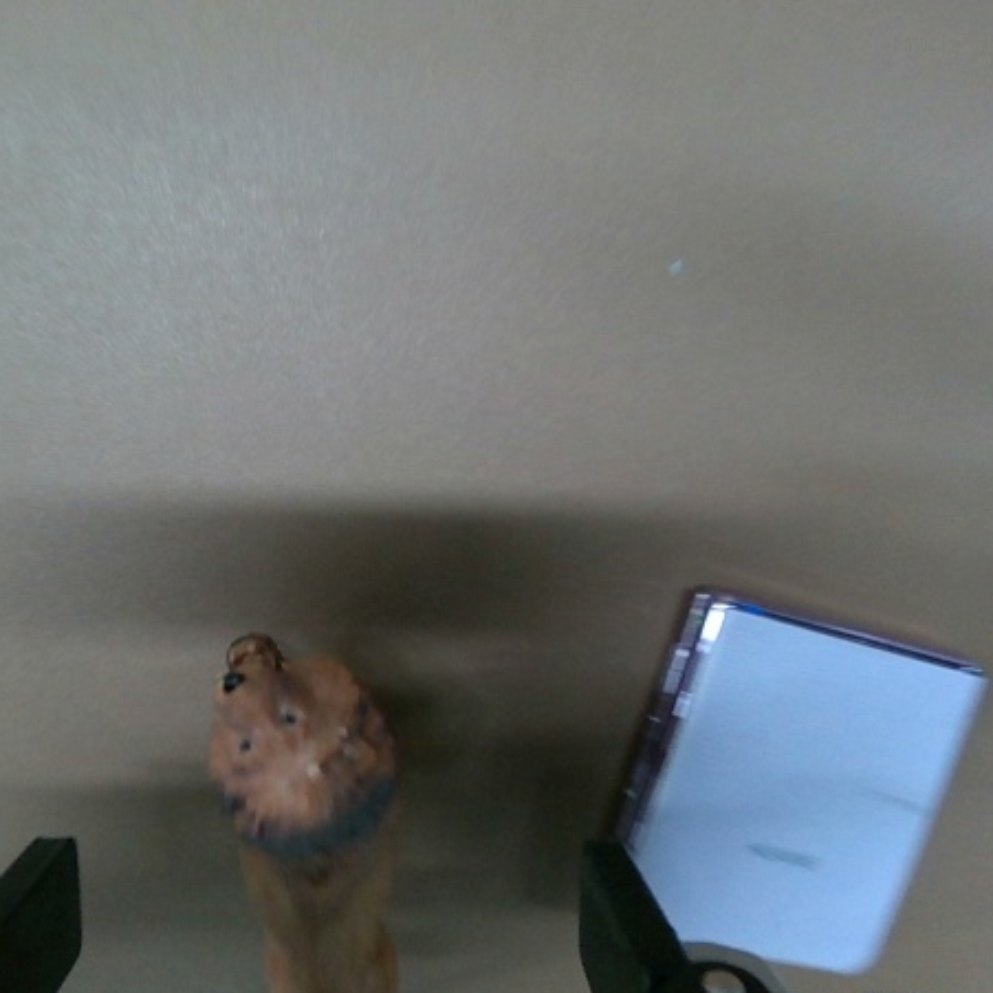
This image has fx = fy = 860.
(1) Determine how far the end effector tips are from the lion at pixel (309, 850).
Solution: 22 millimetres.
